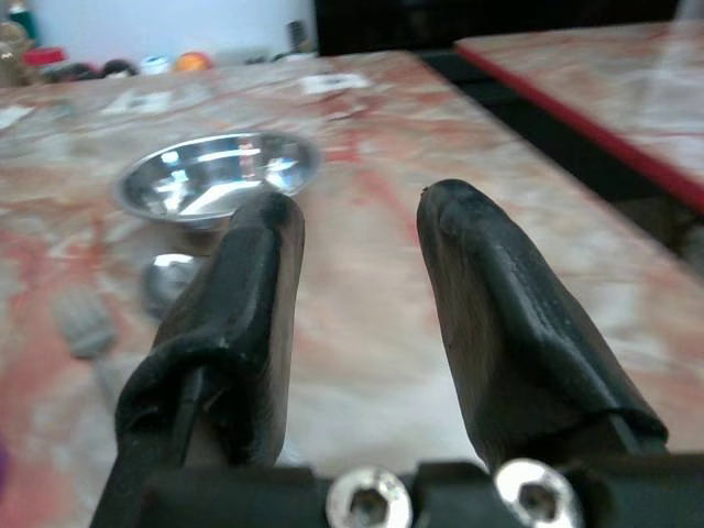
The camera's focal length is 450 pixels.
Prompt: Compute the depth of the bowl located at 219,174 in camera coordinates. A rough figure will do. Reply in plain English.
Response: 37 centimetres from the camera.

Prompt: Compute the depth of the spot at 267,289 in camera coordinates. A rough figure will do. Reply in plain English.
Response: 6 centimetres from the camera.

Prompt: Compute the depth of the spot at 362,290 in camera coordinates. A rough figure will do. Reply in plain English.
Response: 29 centimetres from the camera.

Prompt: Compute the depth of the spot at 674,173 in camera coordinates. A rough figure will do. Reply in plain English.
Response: 38 centimetres from the camera.

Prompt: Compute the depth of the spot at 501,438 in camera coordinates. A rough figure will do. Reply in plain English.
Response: 7 centimetres from the camera.

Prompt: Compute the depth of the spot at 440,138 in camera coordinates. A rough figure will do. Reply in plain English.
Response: 52 centimetres from the camera.

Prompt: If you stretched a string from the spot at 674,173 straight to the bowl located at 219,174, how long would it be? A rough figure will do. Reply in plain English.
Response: Somewhere around 39 centimetres.

